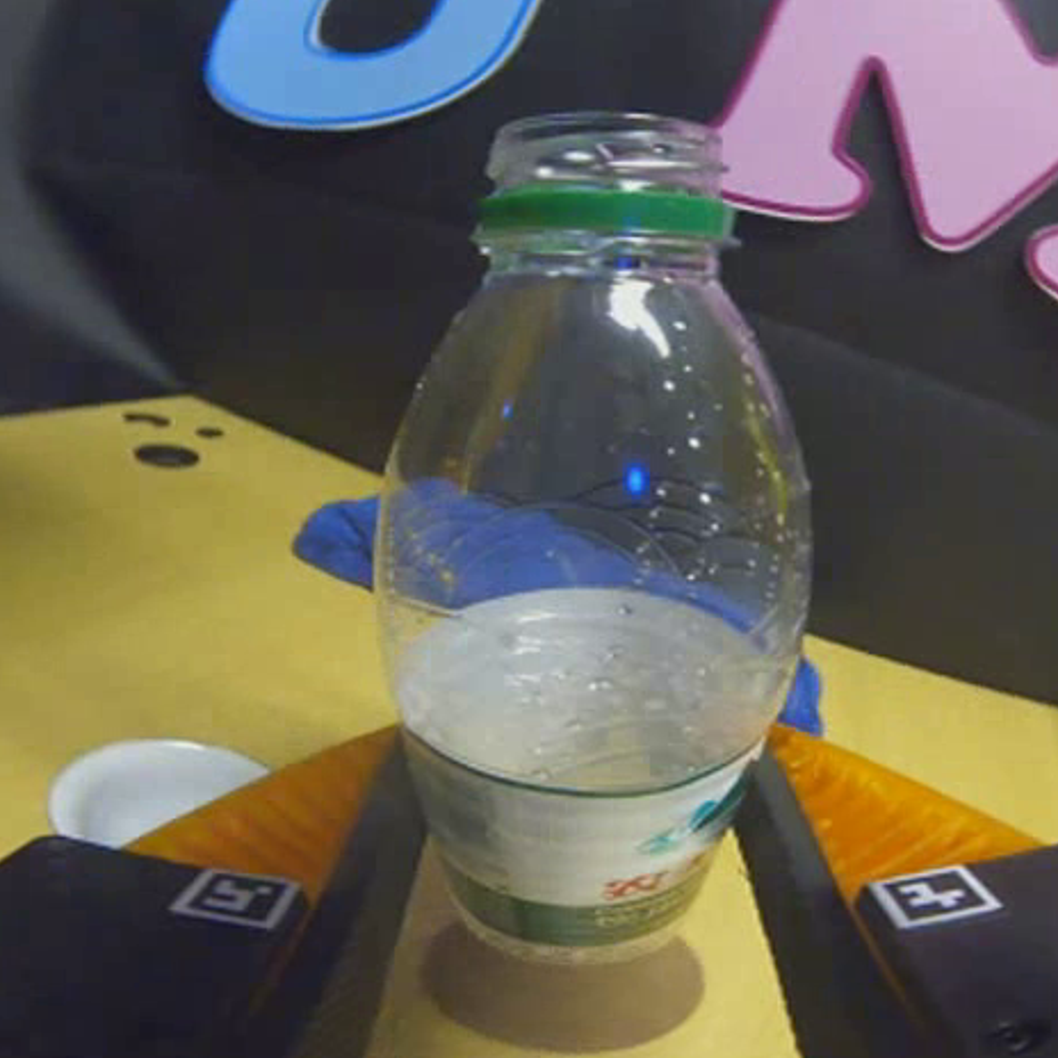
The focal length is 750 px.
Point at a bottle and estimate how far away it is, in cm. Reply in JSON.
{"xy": [591, 536], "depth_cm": 9.2}
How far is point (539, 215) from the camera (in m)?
0.09
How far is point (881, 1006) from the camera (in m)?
0.06
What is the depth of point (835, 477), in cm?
52.6
